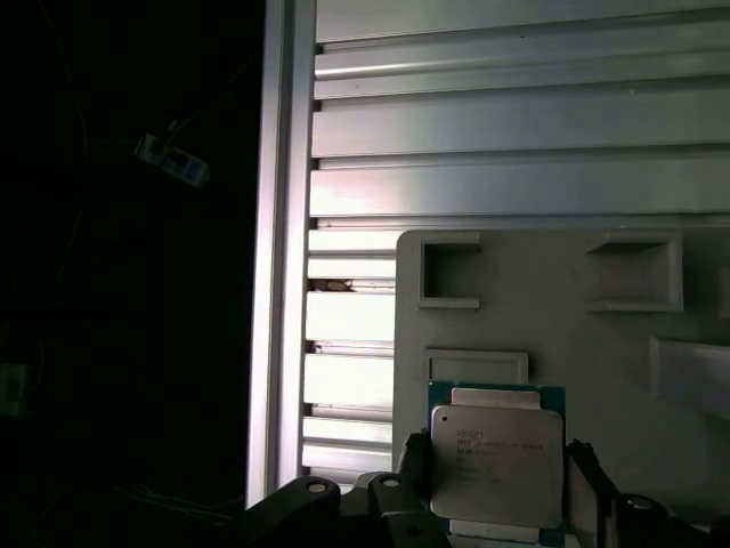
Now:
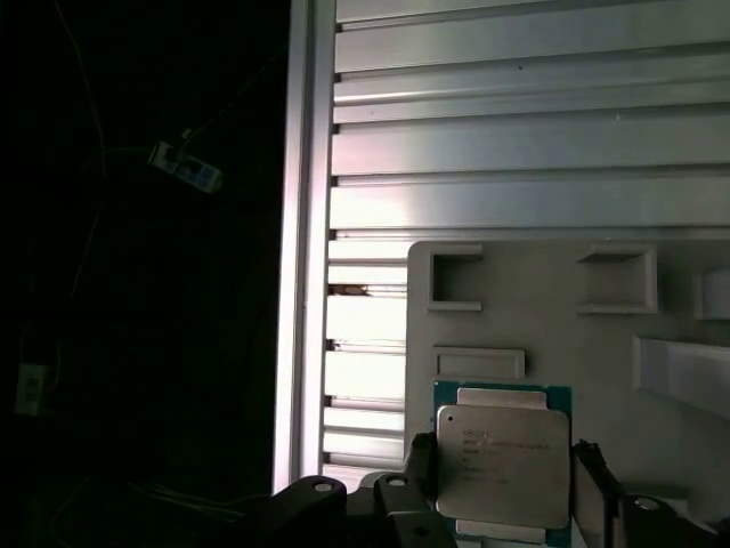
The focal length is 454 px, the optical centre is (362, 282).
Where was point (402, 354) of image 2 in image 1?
[389, 357]
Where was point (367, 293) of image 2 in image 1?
[352, 289]
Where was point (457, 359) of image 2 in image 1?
[452, 362]
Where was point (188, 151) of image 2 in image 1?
[175, 143]
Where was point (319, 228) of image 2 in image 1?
[299, 217]
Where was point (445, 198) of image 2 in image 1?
[439, 182]
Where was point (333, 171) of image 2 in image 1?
[314, 153]
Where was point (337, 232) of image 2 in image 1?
[318, 221]
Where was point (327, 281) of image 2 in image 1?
[307, 275]
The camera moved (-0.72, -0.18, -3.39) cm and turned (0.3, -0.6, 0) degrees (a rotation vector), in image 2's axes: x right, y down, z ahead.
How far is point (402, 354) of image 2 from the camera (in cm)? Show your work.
Match in image 1: (389, 357)
Lens distortion: small
With the camera's turn undone = (389, 357) rotated by (-0.3, 0.6, 0) degrees = (394, 359)
Shift in x = 394 - 402 = -8 px, too small to triangulate
Estimated depth: about 31.3 cm
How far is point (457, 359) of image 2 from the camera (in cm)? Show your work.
Match in image 1: (452, 362)
Lens distortion: small
With the camera's turn undone = (452, 362) rotated by (-0.3, 0.6, 0) degrees = (457, 365)
Shift in y = 365 - 359 = 6 px, too small to triangulate
Estimated depth: about 28.7 cm
